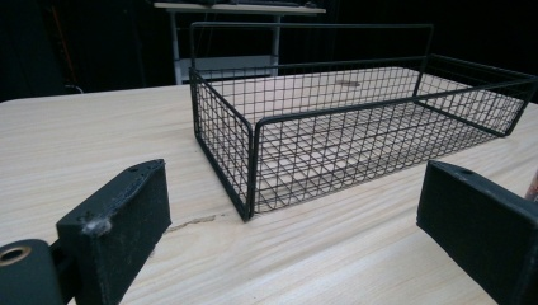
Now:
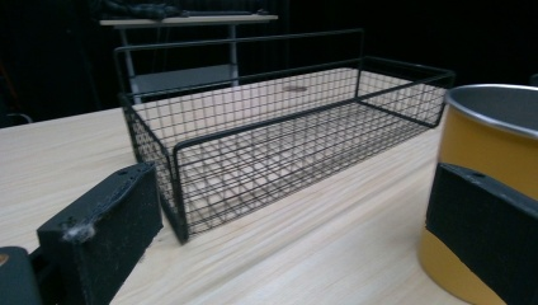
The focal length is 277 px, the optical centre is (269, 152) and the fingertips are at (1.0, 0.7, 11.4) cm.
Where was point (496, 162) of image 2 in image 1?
out of view
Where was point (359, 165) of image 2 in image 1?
[421, 167]
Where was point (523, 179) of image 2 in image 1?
out of view
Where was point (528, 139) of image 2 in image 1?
out of view
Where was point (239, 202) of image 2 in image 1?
[301, 188]
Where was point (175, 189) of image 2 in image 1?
[251, 165]
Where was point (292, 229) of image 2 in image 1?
[355, 221]
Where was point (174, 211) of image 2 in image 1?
[242, 188]
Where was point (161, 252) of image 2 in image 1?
[225, 226]
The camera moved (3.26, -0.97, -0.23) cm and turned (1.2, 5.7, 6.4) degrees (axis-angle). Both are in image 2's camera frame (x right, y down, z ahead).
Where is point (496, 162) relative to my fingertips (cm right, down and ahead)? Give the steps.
Same point in image 1: out of view, so can't triangulate
Estimated depth: about 12.1 cm
Right of the camera: about 10.1 cm
Down from the camera: about 0.4 cm
From the fingertips = (right, down, depth) - fingertips = (10.1, 0.4, 12.1) - (1.0, 0.7, 11.4) = (9.1, -0.3, 0.7) cm
Between the fingers? no
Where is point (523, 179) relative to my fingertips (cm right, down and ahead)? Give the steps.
Same point in image 1: out of view, so can't triangulate
Estimated depth: about 11.6 cm
Right of the camera: about 10.8 cm
Down from the camera: about 1.1 cm
From the fingertips = (right, down, depth) - fingertips = (10.8, 1.1, 11.6) - (1.0, 0.7, 11.4) = (9.8, 0.4, 0.2) cm
Between the fingers? no
